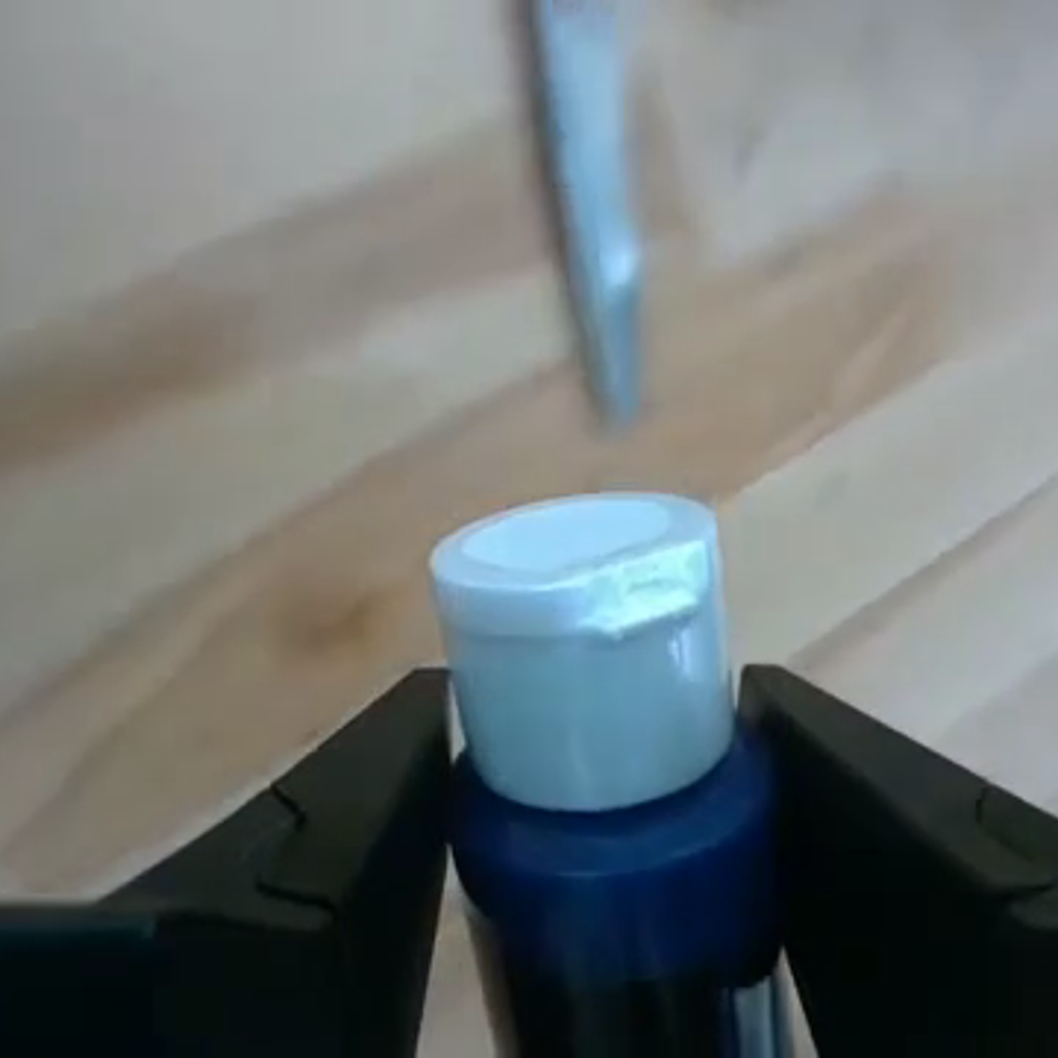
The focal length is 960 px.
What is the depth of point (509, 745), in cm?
8.1
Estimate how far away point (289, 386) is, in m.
0.160
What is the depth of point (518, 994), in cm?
8.3
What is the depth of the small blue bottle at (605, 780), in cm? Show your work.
Actual size ≈ 2.8 cm
Endpoints: (453, 791), (767, 770)
Apparent size = √((767 − 453)² + (791 − 770)²) = 315 px
Depth = focal length × actual size / apparent size = 960 × 2.8 / 315 = 8.5 cm
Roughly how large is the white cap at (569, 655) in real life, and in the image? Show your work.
Actual size ≈ 2.4 cm
Endpoints: (452, 668), (723, 638)
Apparent size = √((723 − 452)² + (668 − 638)²) = 273 px
